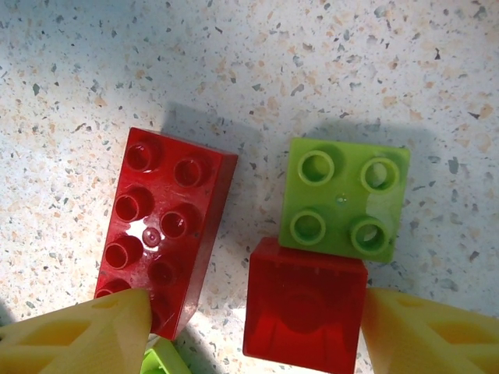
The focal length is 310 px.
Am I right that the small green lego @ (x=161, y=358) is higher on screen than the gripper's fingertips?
no
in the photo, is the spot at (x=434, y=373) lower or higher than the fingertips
lower
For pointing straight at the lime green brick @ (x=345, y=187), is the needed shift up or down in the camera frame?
up
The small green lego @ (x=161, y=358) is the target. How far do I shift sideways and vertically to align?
33 mm left, 28 mm down
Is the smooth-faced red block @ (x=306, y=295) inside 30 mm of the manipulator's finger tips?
yes
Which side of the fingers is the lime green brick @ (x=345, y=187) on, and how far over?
24 mm right
